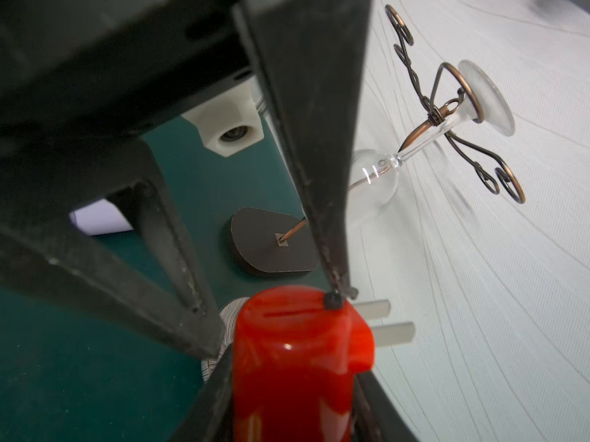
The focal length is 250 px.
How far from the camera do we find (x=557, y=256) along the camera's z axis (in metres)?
0.344

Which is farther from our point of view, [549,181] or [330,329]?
[549,181]

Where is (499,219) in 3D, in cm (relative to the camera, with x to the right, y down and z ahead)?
(30.8, -0.2, 38.4)

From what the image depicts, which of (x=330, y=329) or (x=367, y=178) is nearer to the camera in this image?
(x=330, y=329)

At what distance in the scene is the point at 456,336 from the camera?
423 mm

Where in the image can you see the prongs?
[390,331]

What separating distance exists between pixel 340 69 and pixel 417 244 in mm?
470

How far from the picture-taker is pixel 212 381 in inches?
3.04

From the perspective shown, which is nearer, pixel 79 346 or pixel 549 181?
pixel 79 346

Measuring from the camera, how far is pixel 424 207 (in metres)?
0.452

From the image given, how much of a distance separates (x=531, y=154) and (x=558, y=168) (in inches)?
1.33

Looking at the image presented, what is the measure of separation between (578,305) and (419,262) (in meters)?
0.190

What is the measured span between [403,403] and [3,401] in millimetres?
531

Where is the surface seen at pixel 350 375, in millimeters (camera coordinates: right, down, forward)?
(16, 43, 76)

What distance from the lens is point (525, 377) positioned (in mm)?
367

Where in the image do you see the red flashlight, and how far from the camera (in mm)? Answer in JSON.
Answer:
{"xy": [288, 336], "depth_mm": 70}

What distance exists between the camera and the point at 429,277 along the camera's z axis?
1.476ft

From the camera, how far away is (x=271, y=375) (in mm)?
68

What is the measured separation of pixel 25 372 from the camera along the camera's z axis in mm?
191
